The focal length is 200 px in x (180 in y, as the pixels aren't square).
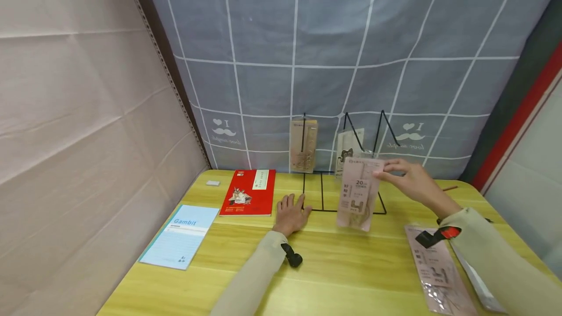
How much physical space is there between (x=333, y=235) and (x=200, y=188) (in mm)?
503

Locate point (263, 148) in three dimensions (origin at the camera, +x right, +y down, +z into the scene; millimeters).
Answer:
(-67, -34, 743)

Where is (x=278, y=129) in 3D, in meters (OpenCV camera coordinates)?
(-0.011, -0.101, 0.668)

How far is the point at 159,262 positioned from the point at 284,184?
0.438 metres

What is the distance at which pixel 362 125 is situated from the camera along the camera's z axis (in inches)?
25.83

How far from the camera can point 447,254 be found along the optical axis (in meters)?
0.493

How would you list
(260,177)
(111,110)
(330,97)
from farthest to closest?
(260,177)
(330,97)
(111,110)

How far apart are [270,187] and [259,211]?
117 millimetres

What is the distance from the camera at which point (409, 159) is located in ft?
2.324

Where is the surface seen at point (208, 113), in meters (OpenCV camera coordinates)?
(-0.248, -0.163, 0.689)

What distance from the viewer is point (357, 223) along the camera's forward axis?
522 millimetres

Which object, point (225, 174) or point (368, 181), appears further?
point (225, 174)

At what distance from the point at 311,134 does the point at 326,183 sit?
229mm

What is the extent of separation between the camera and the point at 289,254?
493 millimetres

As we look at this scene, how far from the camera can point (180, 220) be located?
0.650 meters

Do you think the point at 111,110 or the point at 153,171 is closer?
the point at 111,110

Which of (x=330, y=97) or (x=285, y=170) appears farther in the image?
(x=285, y=170)

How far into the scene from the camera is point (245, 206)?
2.203 feet

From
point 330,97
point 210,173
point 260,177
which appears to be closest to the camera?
point 330,97

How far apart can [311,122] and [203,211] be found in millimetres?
472

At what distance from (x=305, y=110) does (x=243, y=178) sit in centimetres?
37.5

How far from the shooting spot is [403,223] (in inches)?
23.13

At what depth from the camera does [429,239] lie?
36.6 centimetres
